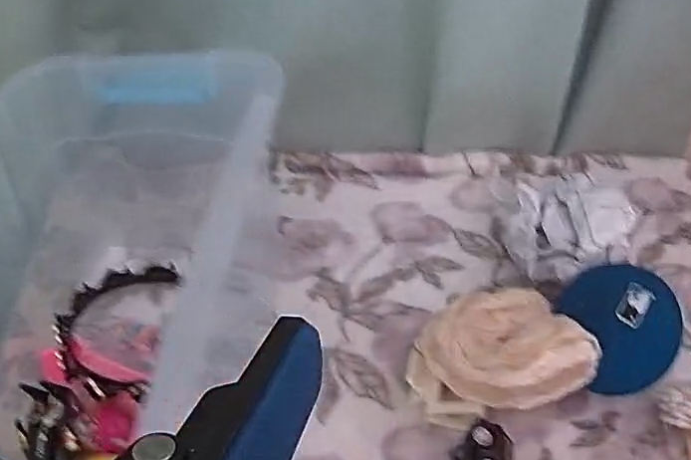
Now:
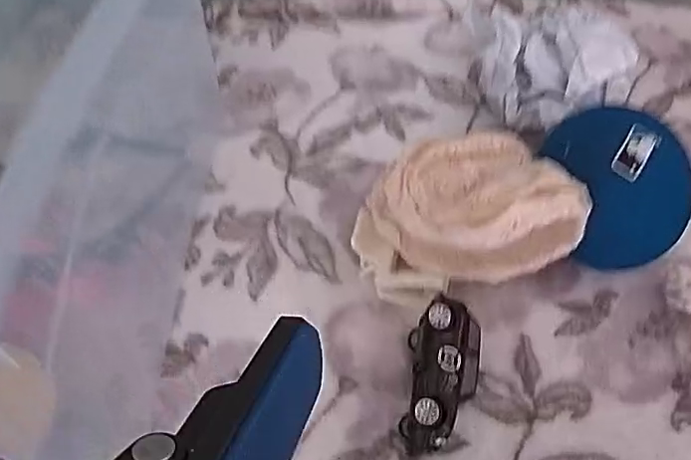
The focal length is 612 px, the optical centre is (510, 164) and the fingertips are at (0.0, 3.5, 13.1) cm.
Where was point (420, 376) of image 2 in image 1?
out of view
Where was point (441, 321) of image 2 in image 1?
[485, 440]
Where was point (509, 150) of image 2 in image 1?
[533, 304]
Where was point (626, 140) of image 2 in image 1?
[627, 295]
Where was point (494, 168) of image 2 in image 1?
[523, 319]
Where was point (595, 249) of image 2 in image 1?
[604, 382]
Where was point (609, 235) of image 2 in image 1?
[615, 371]
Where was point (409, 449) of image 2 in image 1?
out of view
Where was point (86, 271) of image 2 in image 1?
[165, 393]
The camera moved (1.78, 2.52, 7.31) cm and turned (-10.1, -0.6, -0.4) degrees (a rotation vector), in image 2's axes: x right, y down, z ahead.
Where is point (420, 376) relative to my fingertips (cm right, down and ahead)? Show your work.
Same point in image 1: out of view, so can't triangulate
Depth ≈ 24.9 cm
Right of the camera ≈ -3.8 cm
Down from the camera ≈ 9.1 cm
Offset = (right, down, depth) − fingertips = (-3.8, 9.1, 24.9) − (0.0, 3.5, 13.1) = (-3.8, 5.6, 11.8) cm
Between the fingers? no
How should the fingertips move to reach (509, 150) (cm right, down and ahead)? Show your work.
Same point in image 1: (533, 304)
Lens distortion: small
Corrected for the turn = (533, 304) rotated by (10.1, 0.6, 0.4) degrees = (538, 194)
Disparity in y = 194 − 150 = 44 px
Pixels from centre = 194 − 164 = 30 px
Depth = (focal length × move down − pixels from centre × move ahead) ÷ disparity = (612 × 2.52 − 30 × 7.31) ÷ 44 = (1542.24 − 219.3) ÷ 44 = 1322.94 ÷ 44 = 30.1 cm
Right of the camera = (x − centre x) × depth ÷ focal length = (509 − 510) × 30.1 ÷ 612 = 0.0 cm
Down from the camera = (y − centre y) × depth ÷ focal length = (150 − 164) × 30.1 ÷ 612 = -0.7 cm
Offset = (right, down, depth) − fingertips = (0.0, -0.7, 30.1) − (0.0, 3.5, 13.1) = (0.0, -4.2, 17.0) cm
Between the fingers? no
